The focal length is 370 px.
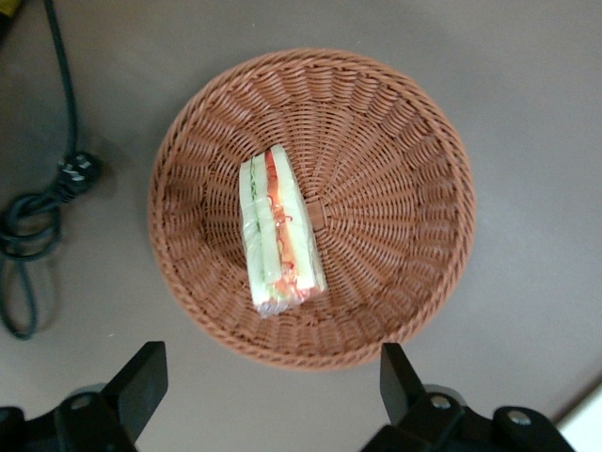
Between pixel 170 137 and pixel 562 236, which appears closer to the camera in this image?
pixel 170 137

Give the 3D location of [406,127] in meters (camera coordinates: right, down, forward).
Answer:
(0.093, -0.093, 0.328)

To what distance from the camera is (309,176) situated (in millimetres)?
355

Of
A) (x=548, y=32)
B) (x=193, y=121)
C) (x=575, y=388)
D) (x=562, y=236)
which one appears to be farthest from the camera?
(x=575, y=388)

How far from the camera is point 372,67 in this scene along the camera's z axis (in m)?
0.301

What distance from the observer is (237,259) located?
37.5cm

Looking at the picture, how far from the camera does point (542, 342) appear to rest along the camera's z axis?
40.3 centimetres

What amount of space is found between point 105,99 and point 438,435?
399 millimetres

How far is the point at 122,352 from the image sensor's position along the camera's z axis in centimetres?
41.2

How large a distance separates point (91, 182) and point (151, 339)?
0.595 ft

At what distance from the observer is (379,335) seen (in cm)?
34.8

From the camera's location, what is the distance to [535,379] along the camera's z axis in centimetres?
41.2

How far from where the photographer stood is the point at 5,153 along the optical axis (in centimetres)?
37.2

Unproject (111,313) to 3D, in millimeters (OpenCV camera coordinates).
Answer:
(-213, 91, 403)

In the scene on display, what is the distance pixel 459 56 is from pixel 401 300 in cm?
24.2

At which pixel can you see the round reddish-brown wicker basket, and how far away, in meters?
(394, 188), 0.355 meters

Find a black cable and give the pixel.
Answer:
(28, 217)

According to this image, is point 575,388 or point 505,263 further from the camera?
point 575,388

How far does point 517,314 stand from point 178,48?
0.448 meters

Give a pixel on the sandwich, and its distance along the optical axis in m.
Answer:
[277, 231], 0.284 m
